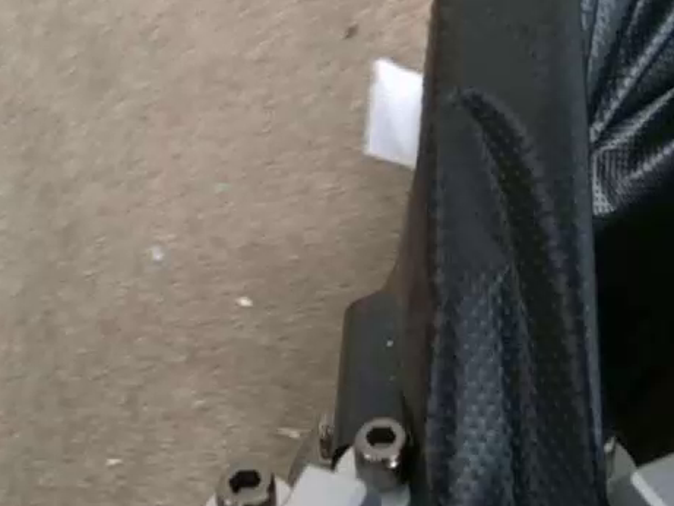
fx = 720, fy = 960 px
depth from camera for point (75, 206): About 37.6 centimeters
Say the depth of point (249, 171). About 40.1 centimeters
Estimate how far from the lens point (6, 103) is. About 38.3 centimeters
